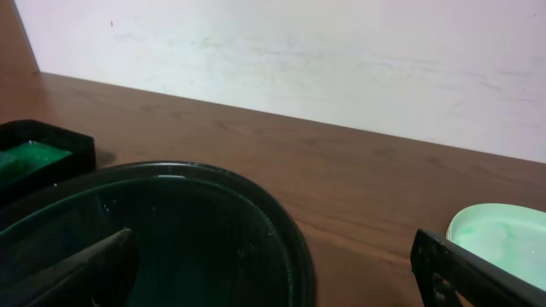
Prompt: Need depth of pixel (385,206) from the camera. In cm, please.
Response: 37.9 centimeters

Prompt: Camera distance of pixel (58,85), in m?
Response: 0.774 meters

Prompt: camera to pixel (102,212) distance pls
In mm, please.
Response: 343 millimeters

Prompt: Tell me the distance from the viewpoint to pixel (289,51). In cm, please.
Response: 57.4 centimeters

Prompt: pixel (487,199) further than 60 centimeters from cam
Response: no

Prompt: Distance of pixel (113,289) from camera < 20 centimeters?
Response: yes

